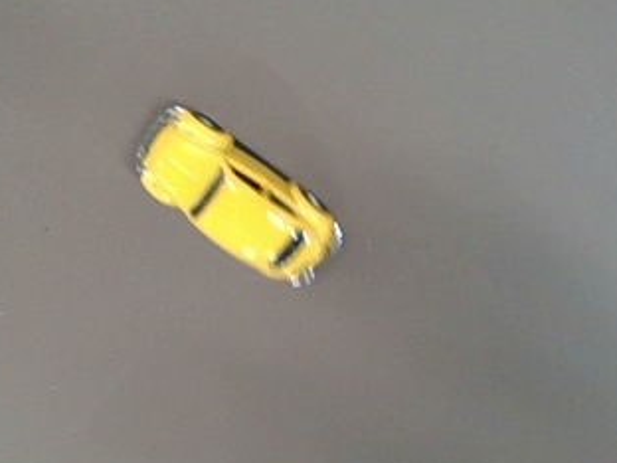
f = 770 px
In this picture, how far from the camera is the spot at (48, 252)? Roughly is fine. about 0.42 m
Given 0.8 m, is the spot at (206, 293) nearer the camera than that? yes
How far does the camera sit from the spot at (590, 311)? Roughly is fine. about 0.42 m
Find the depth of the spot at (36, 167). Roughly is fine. about 0.40 m
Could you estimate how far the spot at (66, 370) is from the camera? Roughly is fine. about 0.45 m
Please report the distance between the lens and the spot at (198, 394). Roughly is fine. about 0.45 m
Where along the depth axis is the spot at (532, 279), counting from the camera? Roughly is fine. about 0.42 m
